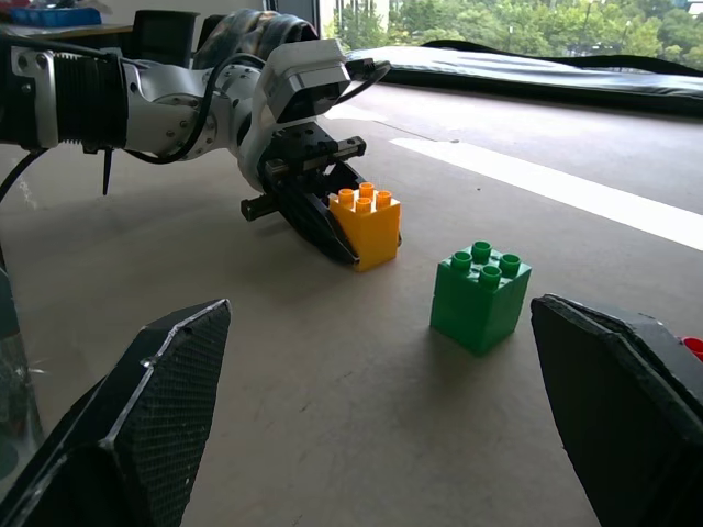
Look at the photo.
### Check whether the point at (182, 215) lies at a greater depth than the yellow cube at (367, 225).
Yep.

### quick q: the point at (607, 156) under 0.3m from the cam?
Nope.

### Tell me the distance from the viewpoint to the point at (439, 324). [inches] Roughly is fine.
About 8in.

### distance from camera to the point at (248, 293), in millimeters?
249mm or so.

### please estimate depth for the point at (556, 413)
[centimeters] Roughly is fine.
About 9cm.

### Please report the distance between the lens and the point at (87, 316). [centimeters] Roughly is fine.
24cm.

